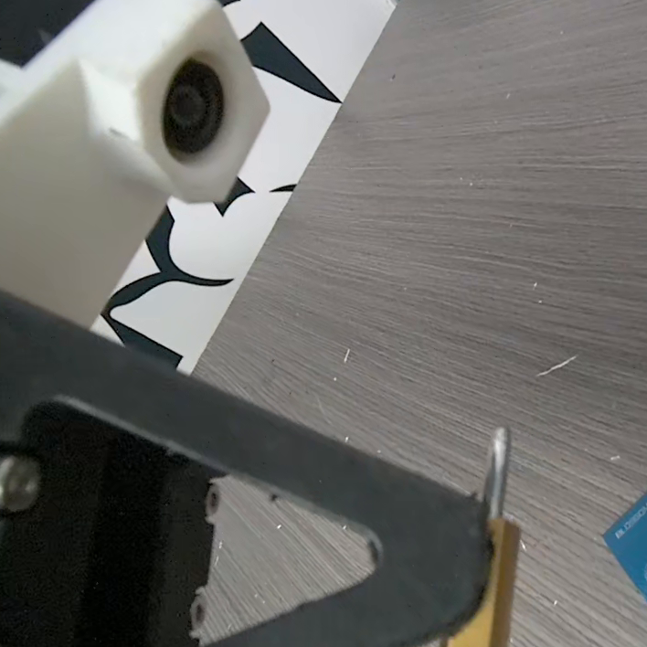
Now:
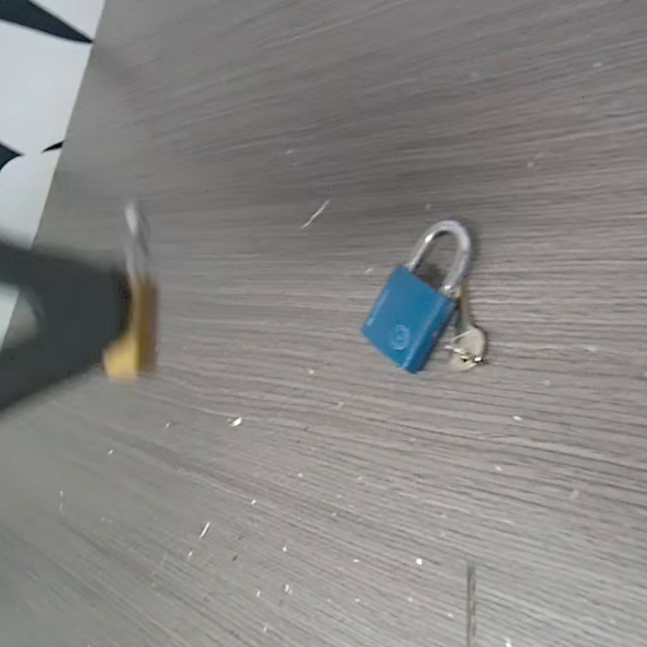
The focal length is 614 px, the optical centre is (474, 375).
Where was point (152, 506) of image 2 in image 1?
hidden
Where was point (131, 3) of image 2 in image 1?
[386, 78]
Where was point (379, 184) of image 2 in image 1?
[643, 361]
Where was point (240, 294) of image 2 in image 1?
[453, 420]
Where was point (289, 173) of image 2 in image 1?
[532, 308]
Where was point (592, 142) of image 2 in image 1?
out of view
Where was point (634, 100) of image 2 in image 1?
out of view
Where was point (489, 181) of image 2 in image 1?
out of view
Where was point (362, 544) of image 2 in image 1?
out of view
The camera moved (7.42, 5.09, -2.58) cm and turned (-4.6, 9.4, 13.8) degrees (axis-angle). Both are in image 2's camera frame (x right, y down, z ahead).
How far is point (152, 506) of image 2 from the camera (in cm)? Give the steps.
Same point in image 1: hidden, so can't triangulate
Estimated depth: about 37.5 cm
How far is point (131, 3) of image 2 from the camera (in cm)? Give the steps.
Same point in image 1: (386, 78)
Lens distortion: small, but non-square pixels can throw off triangulation
Estimated depth: about 58.8 cm
